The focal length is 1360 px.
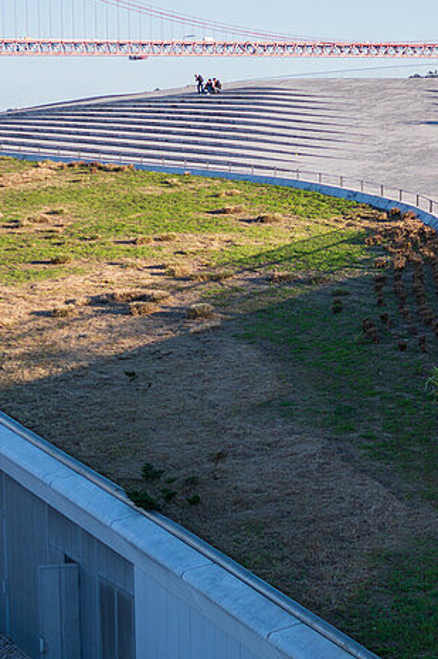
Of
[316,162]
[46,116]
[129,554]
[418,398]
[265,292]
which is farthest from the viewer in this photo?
[46,116]

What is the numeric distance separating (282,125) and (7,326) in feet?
114

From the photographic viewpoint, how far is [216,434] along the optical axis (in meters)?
22.0

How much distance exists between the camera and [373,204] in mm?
43543

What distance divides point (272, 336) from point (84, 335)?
404 centimetres

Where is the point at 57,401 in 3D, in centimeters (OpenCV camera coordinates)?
(-289, 129, 2434)

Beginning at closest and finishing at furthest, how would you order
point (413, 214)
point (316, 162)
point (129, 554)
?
point (129, 554), point (413, 214), point (316, 162)

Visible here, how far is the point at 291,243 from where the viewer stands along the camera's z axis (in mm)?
38142

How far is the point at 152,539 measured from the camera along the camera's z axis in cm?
1515

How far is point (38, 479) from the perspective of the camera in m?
17.7

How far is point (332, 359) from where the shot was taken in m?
26.2

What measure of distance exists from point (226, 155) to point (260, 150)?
1.48 m

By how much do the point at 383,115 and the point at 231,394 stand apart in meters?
39.9

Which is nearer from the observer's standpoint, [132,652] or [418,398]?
[132,652]

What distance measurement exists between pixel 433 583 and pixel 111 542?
380 cm

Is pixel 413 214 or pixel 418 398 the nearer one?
pixel 418 398

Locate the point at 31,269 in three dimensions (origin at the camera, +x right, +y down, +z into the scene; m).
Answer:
(-4.92, -1.56, 35.89)

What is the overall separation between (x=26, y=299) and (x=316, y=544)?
16750mm

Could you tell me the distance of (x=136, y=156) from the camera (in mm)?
60956

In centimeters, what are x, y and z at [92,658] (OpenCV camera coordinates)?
(-159, 414, 1705)

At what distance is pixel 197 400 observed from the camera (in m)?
24.0

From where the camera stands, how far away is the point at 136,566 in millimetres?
15592

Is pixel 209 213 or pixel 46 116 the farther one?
pixel 46 116
